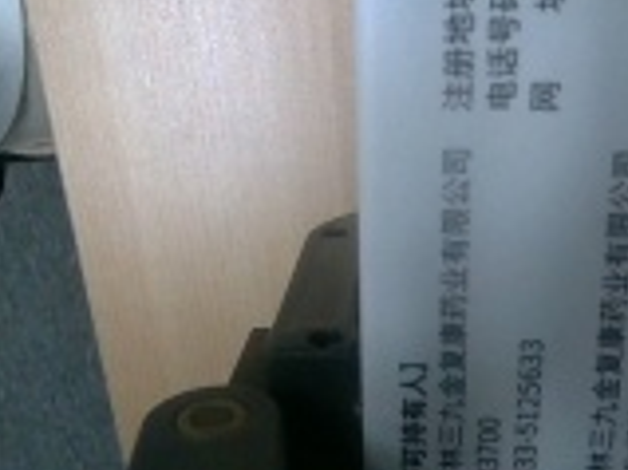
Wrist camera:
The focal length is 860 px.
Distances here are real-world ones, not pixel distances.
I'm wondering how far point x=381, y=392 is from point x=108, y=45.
18.7 cm
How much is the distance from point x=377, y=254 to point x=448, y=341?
0.9 cm
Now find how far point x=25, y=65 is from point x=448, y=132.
28.1 cm
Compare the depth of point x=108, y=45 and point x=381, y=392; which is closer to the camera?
point x=381, y=392
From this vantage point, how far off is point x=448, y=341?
6.7 cm
